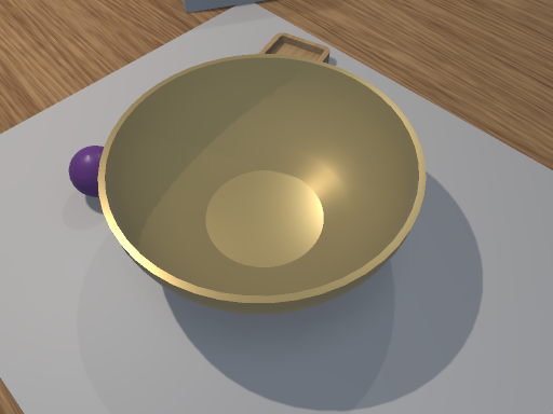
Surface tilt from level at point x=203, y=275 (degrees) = 37
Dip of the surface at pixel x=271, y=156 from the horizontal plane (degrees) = 29
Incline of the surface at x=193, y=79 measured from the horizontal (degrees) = 86
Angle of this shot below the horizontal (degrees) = 54
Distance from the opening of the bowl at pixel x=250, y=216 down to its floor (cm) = 7.0
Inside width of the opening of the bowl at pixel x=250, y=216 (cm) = 19.9
